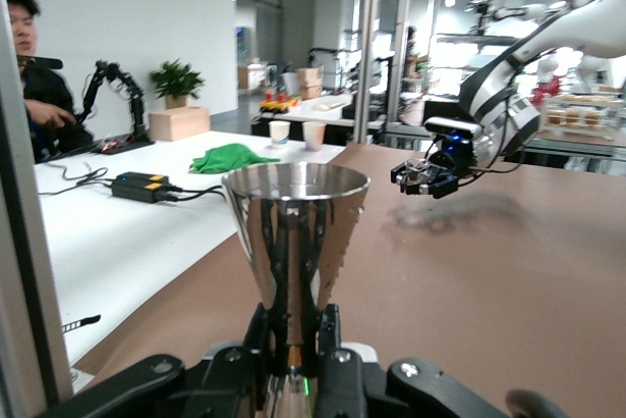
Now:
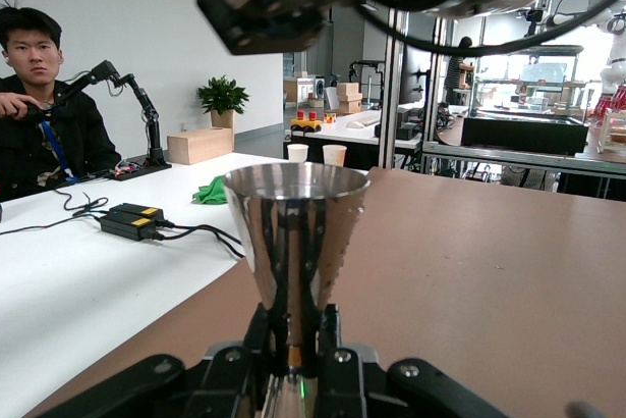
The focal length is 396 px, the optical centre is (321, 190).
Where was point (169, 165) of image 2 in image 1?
[152, 141]
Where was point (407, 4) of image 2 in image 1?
moved
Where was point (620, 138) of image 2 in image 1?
[556, 119]
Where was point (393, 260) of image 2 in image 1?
[387, 212]
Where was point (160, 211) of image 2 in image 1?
[166, 178]
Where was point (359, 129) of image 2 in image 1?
[325, 112]
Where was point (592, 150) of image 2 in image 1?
hidden
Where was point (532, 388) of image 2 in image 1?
[513, 289]
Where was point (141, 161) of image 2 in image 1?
[126, 137]
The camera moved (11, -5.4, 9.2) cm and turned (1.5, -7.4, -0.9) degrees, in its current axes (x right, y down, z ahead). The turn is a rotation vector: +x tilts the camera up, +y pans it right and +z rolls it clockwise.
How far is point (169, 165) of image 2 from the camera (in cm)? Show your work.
In image 1: (152, 141)
Lens distortion: small
Without the rotation = (152, 141) rotated by (-1.5, 7.4, 0.9) degrees = (211, 151)
Shift in x = 211 - 169 = 42 px
Pixels from centre = 211 - 321 = -110 px
Depth = (focal length · move right - pixels from centre · move ahead) / shift = (396 · 11 - (-110) · 9.2) / 42 = (4356 - (-1012)) / 42 = 5368 / 42 = 127.8 cm
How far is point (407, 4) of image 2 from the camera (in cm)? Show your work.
In image 1: it moved, so can't triangulate
Estimated depth ≈ 22.5 cm
